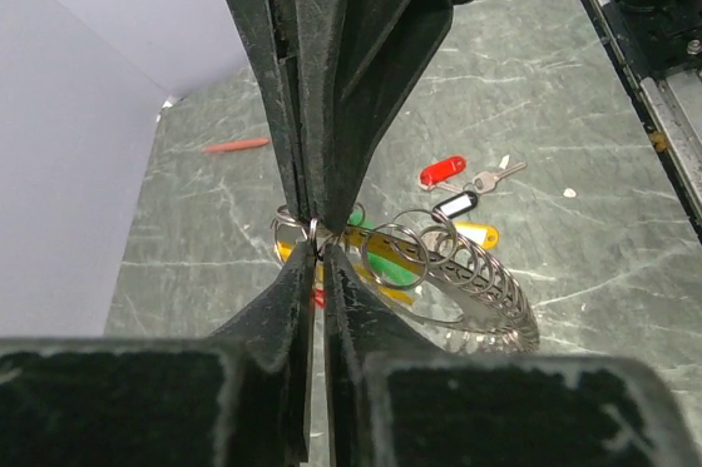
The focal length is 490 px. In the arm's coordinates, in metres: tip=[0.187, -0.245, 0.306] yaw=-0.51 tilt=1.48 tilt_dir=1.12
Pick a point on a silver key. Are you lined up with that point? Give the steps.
Silver key: at (487, 179)
Going straight down, the gripper lands at: (549, 416)
Error right in the image ≈ -0.010 m
Error up in the image ≈ 0.216 m
Image right, in the arm's axes = (cos(yaw), sin(yaw)) = (cos(-0.51), sin(-0.51)) = (0.873, -0.488)
Image up, in the arm's axes = (-sin(yaw), cos(yaw)) = (0.488, 0.873)
Move = error right * image right + error up * image up = -0.010 * (0.873, -0.488) + 0.216 * (0.488, 0.873) = (0.097, 0.193) m
Goal = tip + move = (0.187, -0.245) + (0.097, 0.193) = (0.284, -0.052) m
Distance to move = sqrt(0.097^2 + 0.193^2) = 0.216 m
Lined up (within 0.02 m)? 0.216 >= 0.02, so no
